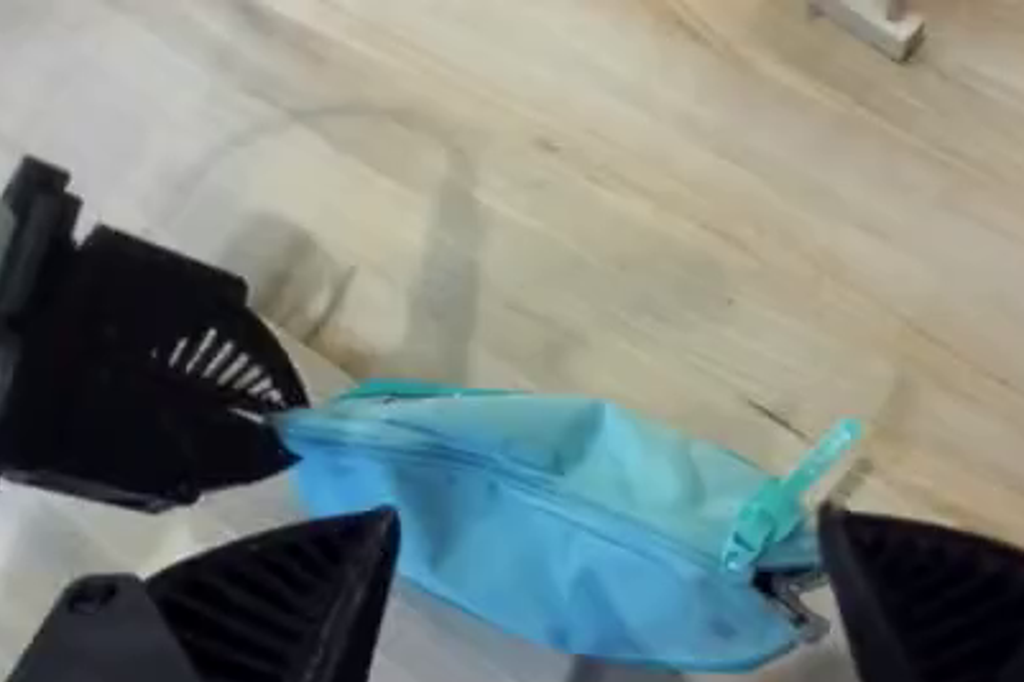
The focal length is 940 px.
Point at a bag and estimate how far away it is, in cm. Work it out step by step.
Position in the image: (532, 512)
Opposite edges: (546, 646), (569, 396)
Span in pixels = sqrt((569 - 546)**2 + (646 - 396)**2) = 251 px
Real span ~ 9.9 cm
Depth = focal length * real span / span in pixels = 940 * 9.9 / 251 = 37.1 cm
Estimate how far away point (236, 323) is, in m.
0.346
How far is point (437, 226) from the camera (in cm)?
45.8
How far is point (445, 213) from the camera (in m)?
0.458
